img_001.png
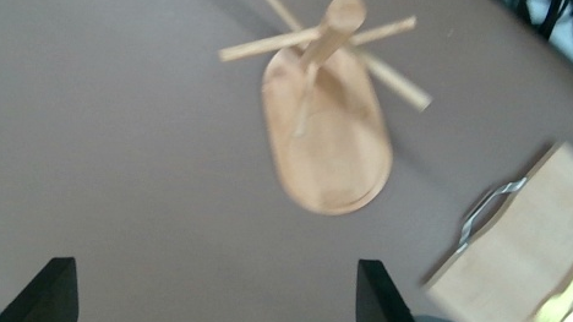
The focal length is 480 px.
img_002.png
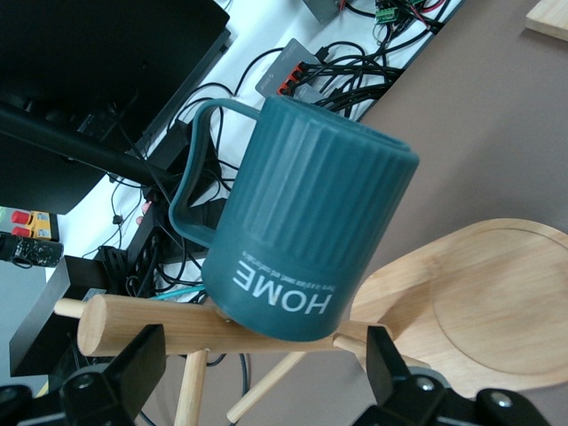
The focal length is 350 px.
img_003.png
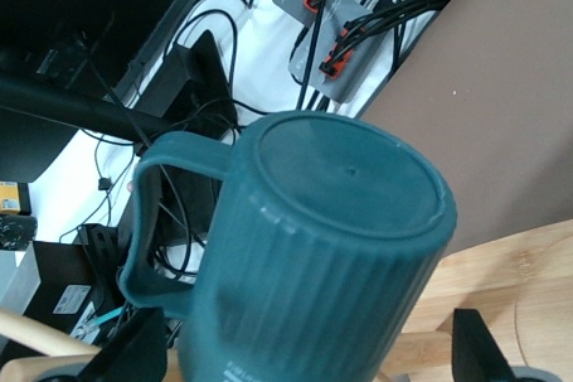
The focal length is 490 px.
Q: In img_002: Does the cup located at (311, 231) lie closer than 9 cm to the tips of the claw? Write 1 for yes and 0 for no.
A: 1
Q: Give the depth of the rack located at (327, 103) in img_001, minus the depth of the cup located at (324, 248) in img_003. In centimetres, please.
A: 45.5 cm
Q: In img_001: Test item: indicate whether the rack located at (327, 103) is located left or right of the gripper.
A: Right
